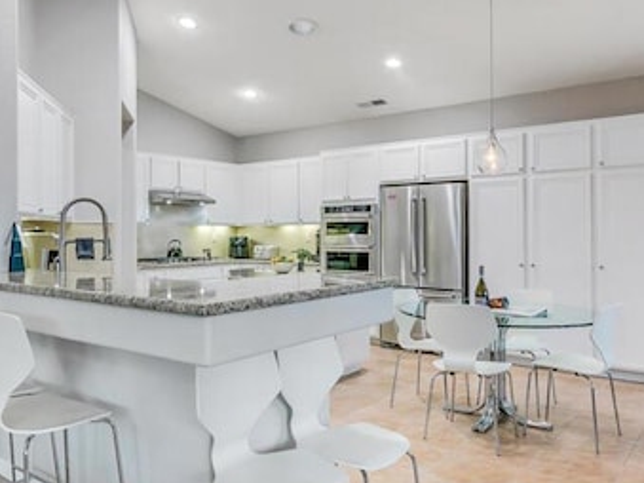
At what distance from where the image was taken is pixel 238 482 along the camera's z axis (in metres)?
1.80

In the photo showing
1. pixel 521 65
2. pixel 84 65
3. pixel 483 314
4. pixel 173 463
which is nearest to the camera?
pixel 173 463

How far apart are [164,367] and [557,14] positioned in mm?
3938

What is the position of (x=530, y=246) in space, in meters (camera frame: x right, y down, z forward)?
(1.91, 0.04, 5.47)

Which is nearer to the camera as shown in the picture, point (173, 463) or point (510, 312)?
point (173, 463)

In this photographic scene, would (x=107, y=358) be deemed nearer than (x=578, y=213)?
Yes

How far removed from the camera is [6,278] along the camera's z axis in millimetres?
2386

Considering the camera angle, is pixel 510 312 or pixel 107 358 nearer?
pixel 107 358

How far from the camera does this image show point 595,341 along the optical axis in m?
3.72

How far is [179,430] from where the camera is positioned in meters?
1.97

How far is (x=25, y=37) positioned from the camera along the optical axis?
3.86 metres

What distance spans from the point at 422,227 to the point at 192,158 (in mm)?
3088

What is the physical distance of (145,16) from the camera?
4.90 meters

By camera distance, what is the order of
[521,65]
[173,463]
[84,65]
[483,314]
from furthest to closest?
[521,65]
[84,65]
[483,314]
[173,463]

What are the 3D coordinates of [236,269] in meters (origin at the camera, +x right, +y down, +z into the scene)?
(-1.05, 0.33, 6.59)

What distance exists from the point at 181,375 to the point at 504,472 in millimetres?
2047

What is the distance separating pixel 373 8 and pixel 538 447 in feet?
11.0

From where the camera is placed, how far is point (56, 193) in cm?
411

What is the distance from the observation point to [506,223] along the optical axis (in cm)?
560

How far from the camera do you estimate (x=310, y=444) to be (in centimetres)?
214

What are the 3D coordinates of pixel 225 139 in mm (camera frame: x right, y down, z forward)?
(-1404, -1445, 7798)

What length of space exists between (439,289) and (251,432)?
159 inches

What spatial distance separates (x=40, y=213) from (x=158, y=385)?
240cm
